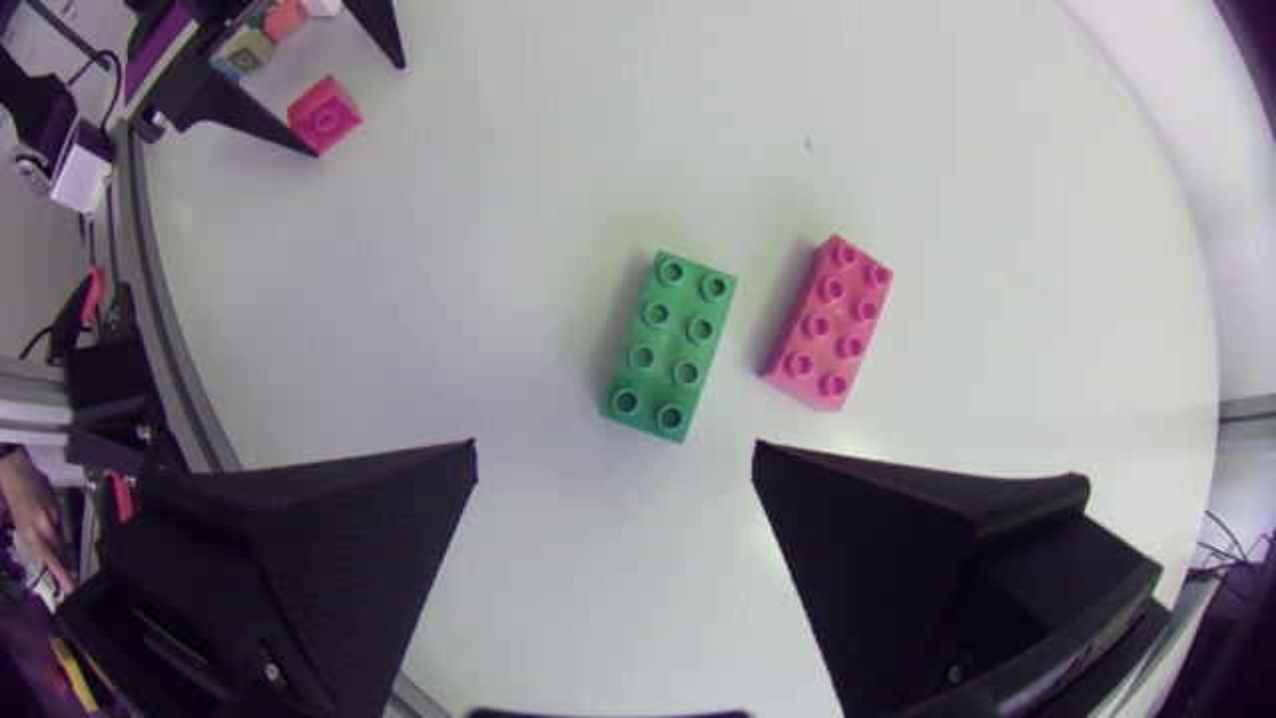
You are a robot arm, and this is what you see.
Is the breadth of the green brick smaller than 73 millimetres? Yes.
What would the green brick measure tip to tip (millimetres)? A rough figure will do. 63 millimetres.
